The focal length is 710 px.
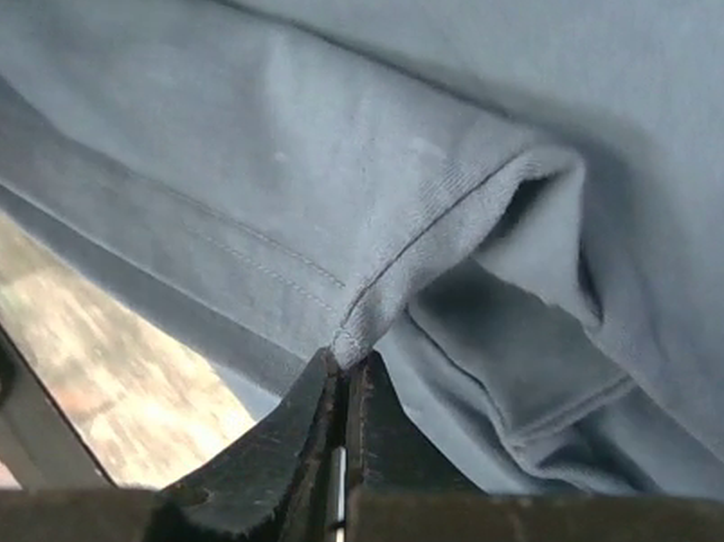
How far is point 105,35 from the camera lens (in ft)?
0.604

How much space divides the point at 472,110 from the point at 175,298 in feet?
0.319

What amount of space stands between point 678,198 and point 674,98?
0.062 ft

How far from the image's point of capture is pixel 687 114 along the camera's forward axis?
0.411 feet

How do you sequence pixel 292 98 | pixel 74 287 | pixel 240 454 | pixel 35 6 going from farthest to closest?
pixel 74 287 > pixel 35 6 > pixel 292 98 > pixel 240 454

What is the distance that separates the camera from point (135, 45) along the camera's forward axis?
0.180 m

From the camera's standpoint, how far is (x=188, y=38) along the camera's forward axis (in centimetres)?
17.4

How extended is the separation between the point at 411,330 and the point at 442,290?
0.041ft

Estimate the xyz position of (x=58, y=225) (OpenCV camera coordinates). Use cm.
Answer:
(-8.4, -1.2, 19.7)

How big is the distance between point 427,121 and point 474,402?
6.7 centimetres

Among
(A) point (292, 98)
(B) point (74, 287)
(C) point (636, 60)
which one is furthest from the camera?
(B) point (74, 287)

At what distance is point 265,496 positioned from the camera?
7.5 centimetres

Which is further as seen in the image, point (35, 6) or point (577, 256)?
point (35, 6)

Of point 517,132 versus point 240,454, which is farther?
point 517,132

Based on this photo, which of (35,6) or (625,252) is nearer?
(625,252)

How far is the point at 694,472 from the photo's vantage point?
15.0 centimetres

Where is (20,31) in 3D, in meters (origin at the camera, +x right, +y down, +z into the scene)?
(-0.092, -0.065, 0.192)

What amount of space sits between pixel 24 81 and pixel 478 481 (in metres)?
0.161

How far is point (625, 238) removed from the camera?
0.140 meters

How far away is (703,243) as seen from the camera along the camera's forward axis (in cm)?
13.2

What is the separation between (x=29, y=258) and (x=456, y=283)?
243 millimetres

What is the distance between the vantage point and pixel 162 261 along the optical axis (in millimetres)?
187

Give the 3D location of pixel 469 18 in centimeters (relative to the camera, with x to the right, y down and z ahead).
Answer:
(2.2, -5.1, 14.4)
